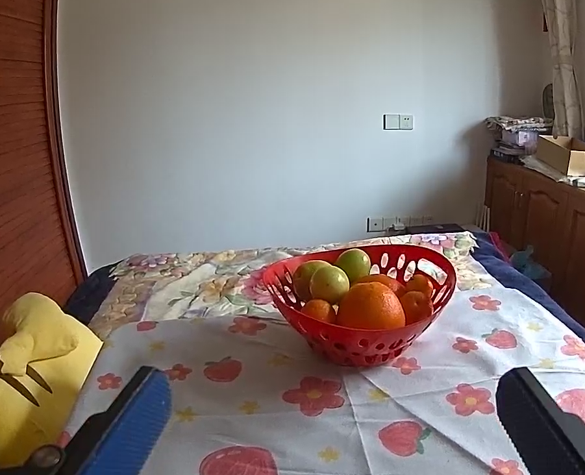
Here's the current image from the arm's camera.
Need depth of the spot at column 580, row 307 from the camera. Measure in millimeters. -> 1438 millimeters.
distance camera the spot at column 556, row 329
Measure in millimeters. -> 491 millimeters.
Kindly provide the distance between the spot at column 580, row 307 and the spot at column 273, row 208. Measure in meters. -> 1.700 meters.
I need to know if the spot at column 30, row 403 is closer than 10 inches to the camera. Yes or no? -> No.
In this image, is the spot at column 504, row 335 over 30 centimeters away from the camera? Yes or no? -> Yes.
